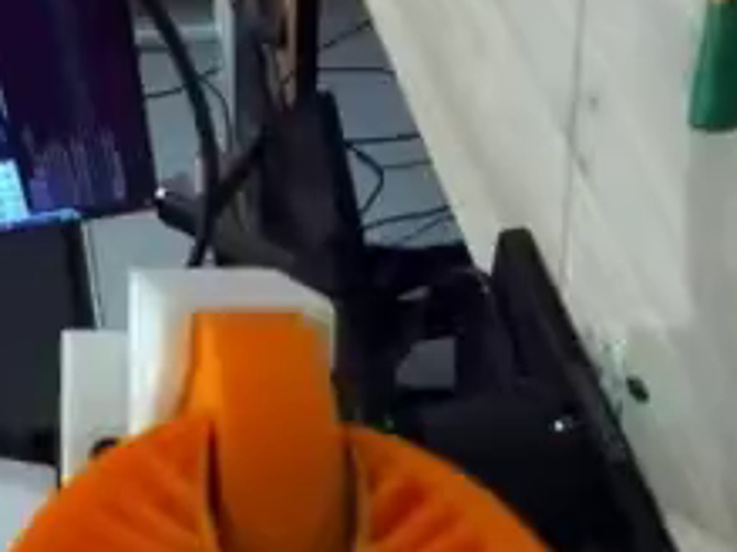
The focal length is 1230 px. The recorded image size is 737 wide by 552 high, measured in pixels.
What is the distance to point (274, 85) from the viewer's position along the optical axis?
1.788 metres

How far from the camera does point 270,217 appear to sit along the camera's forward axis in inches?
44.08

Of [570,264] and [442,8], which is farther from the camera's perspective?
[442,8]

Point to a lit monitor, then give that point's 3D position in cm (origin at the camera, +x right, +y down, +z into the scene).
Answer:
[25, 79], at (-60.4, -34.5, 215.6)

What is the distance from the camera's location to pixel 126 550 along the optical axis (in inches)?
6.38

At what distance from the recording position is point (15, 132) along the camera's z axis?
2.243 m

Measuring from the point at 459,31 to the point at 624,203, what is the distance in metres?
0.179

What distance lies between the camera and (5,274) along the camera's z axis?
3272mm

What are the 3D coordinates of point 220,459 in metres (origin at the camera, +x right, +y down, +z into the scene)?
(-0.022, 0.027, 0.176)

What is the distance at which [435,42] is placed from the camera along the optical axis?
612 millimetres

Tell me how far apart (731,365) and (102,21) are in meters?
1.885

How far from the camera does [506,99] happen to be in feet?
1.722

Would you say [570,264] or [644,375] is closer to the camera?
[644,375]

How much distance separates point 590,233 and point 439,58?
0.183 metres

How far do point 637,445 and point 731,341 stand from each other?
89mm

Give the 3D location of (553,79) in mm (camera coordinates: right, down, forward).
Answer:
(67, -72, 471)

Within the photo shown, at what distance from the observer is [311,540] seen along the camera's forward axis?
0.173 metres
